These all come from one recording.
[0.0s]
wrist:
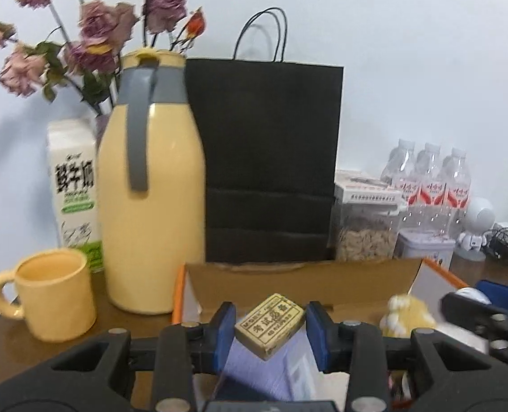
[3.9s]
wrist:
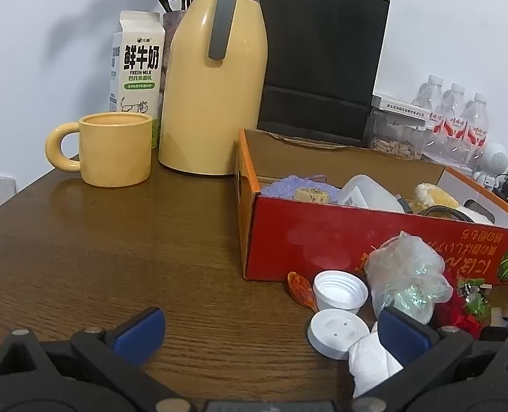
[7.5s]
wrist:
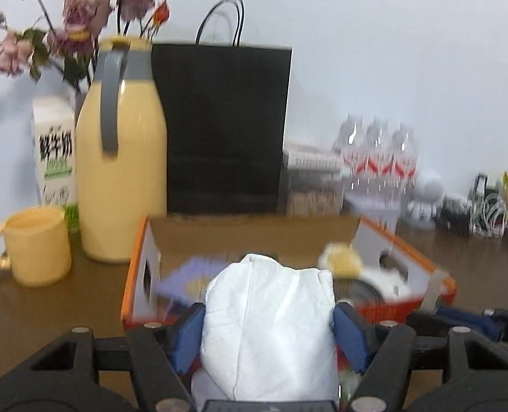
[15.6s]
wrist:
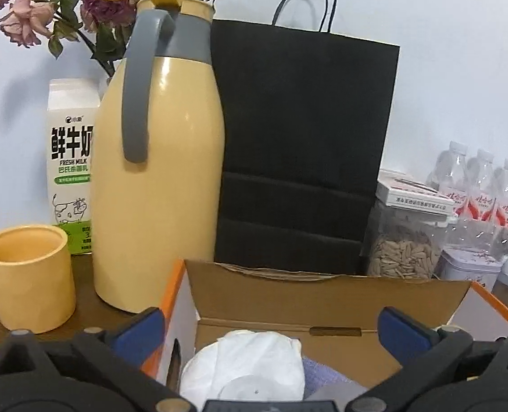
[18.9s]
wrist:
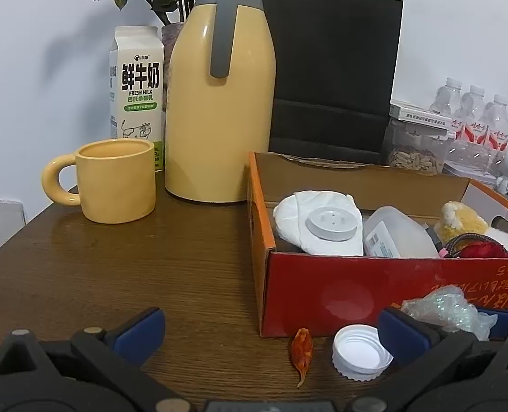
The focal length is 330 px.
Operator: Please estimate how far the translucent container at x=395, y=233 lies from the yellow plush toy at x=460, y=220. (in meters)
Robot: Best guess: 0.124 m.
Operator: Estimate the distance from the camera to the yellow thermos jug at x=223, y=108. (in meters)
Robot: About 0.372 m.
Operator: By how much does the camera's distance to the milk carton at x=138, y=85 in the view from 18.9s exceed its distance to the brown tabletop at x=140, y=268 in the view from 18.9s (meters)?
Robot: It's 0.171 m farther away.
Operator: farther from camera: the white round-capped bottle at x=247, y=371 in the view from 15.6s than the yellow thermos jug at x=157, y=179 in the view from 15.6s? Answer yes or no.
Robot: no
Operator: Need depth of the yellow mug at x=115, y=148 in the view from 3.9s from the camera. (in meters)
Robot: Close to 0.358 m.
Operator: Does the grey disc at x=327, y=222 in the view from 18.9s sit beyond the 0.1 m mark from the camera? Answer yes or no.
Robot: yes
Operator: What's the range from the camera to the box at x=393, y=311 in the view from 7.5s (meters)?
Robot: Depth: 0.279 m.
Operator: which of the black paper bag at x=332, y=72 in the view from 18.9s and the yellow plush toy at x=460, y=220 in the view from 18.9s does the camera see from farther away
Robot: It would be the black paper bag.
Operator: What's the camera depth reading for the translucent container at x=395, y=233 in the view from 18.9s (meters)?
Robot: 0.241 m, roughly.
